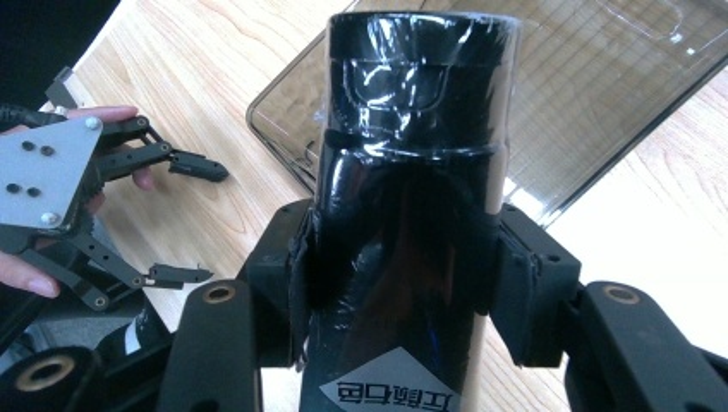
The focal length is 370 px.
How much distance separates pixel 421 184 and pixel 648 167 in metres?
0.22

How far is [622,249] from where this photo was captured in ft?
0.72

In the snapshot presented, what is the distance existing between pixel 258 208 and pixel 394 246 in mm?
233

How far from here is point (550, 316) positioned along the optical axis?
7.3cm

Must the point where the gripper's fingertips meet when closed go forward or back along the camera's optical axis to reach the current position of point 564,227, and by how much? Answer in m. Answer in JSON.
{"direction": "forward", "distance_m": 0.117}

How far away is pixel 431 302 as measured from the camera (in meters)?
0.08

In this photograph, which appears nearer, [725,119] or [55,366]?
[55,366]

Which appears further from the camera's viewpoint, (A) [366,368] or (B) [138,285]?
(B) [138,285]

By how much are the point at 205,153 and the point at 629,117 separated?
1.009 feet

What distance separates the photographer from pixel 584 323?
0.217 ft

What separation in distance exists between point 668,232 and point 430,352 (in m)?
0.21

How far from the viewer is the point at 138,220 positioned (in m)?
0.32

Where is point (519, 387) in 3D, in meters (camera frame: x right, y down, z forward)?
(0.094, 0.109, 0.223)

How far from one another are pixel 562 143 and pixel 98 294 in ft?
1.00

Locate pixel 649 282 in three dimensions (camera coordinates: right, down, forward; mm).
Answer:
(164, 44, 212)

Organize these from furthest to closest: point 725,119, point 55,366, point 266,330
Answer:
1. point 725,119
2. point 266,330
3. point 55,366

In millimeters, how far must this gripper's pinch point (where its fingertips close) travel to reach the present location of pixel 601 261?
174

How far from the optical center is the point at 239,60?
316mm

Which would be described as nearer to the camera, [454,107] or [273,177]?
[454,107]

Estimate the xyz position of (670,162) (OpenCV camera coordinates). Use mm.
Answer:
(181, -26, 218)

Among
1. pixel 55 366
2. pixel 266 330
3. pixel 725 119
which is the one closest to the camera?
pixel 55 366

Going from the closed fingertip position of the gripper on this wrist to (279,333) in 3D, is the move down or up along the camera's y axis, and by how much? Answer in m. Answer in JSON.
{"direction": "down", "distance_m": 0.019}

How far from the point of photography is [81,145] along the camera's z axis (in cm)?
19.6

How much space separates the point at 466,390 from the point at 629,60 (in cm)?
24.6

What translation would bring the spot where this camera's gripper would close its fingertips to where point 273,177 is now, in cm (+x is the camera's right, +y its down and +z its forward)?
(-7.8, -2.8, 17.7)

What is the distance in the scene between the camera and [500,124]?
7.3 centimetres

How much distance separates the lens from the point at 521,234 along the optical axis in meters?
0.08
